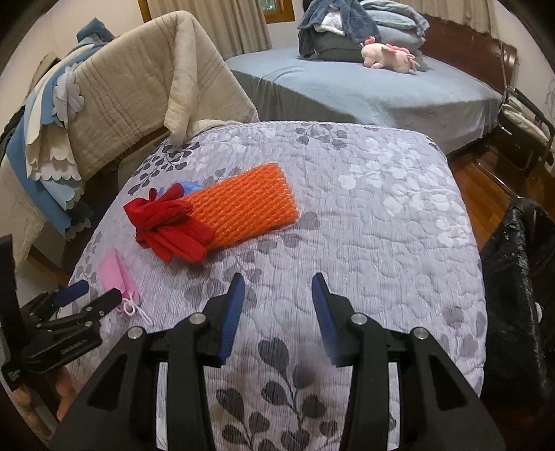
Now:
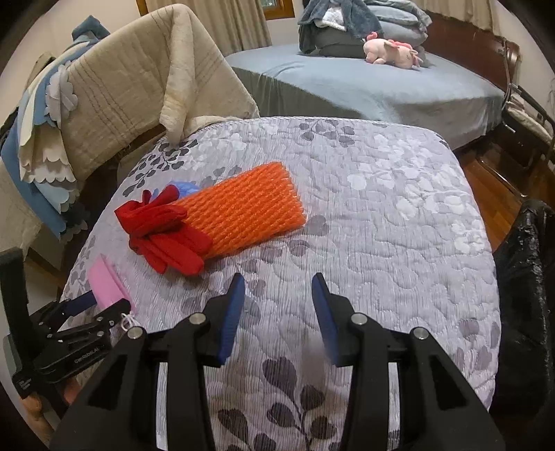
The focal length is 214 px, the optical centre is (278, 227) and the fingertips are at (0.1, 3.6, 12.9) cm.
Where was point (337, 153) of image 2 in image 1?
[330, 155]
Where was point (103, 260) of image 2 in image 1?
[114, 252]
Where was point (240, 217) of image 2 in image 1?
[240, 212]
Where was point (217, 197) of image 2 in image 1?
[219, 195]
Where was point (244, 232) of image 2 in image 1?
[242, 225]
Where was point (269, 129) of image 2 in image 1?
[267, 132]
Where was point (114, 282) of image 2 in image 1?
[120, 274]
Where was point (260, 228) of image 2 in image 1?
[257, 222]
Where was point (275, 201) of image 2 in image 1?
[271, 198]
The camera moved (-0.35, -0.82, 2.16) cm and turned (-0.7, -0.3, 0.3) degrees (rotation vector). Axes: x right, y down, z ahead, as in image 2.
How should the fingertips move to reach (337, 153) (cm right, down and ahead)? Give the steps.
Match in image 1: (330, 155)
Lens distortion: small
Corrected for the turn = (330, 155) rotated by (0.7, 0.3, -0.3) degrees = (331, 152)
Parallax in x = 331 - 337 = -6 px, too small to triangulate
Depth by eye ≈ 26.2 cm
Right of the camera ≈ 7.8 cm
Down from the camera ≈ -9.8 cm
From the fingertips = (right, down, depth) - fingertips = (7.8, -9.8, 26.2) - (0.1, 3.6, 12.9) = (7.7, -13.4, 13.3) cm
If I closed now, would that point be between the fingertips? no
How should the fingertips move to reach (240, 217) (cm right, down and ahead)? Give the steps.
Match in image 1: (240, 212)
Lens distortion: small
Corrected for the turn = (240, 212) rotated by (0.7, 0.3, -0.3) degrees = (241, 210)
Parallax in y = 210 - 217 = -7 px, too small to triangulate
Depth by eye ≈ 17.8 cm
Right of the camera = (x - centre x) × depth / focal length = (240 - 278) × 17.8 / 214 = -3.2 cm
Down from the camera = (y - centre y) × depth / focal length = (217 - 227) × 17.8 / 214 = -0.8 cm
From the fingertips = (right, down, depth) - fingertips = (-3.2, -0.8, 17.8) - (0.1, 3.6, 12.9) = (-3.3, -4.4, 4.9) cm
If I closed now, would that point be between the fingertips? no
